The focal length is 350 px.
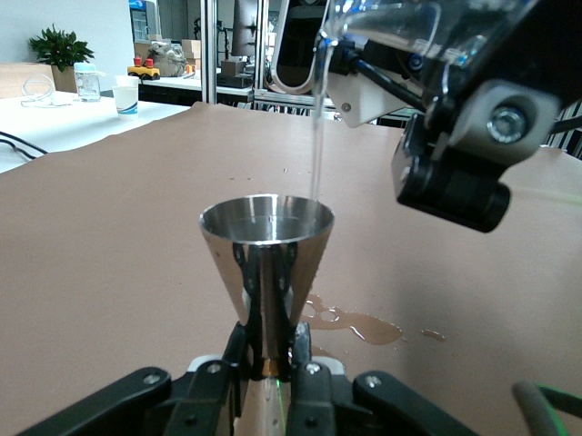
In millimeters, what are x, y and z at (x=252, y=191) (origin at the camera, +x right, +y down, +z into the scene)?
(-67, -50, 573)

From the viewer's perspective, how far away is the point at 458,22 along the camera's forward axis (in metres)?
0.143

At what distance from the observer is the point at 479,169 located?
14.1 centimetres

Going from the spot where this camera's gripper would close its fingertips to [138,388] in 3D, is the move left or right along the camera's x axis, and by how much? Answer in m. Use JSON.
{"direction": "left", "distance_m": 0.037}

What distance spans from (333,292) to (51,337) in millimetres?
243

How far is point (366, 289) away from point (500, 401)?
0.481ft

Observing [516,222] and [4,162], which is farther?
[4,162]

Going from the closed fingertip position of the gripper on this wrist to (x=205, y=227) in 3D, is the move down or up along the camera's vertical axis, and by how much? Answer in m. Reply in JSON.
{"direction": "up", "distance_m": 0.060}

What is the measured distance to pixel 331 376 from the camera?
0.117m

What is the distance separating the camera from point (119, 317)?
296 millimetres

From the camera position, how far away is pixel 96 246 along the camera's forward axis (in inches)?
15.34

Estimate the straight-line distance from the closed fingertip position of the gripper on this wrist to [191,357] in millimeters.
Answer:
128

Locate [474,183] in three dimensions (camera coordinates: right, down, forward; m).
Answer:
(0.073, -0.016, 0.143)

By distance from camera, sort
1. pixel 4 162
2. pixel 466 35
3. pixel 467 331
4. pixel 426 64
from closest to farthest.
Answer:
pixel 466 35
pixel 426 64
pixel 467 331
pixel 4 162

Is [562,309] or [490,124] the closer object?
[490,124]

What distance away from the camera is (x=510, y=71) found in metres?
0.121

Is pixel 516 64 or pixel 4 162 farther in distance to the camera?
pixel 4 162

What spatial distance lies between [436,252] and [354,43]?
304mm

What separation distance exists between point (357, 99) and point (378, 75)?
0.092ft

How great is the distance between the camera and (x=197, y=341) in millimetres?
281

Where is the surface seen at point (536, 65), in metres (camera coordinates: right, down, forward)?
(0.082, -0.052, 0.117)

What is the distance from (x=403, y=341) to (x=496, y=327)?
3.92 inches

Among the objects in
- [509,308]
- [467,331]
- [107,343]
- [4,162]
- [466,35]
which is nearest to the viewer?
[466,35]

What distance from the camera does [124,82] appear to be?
41.82 inches

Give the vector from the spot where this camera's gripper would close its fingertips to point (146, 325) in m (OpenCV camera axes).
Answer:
(-0.112, 0.024, 0.127)

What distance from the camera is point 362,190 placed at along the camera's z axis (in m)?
0.621

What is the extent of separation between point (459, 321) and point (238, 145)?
61.5cm
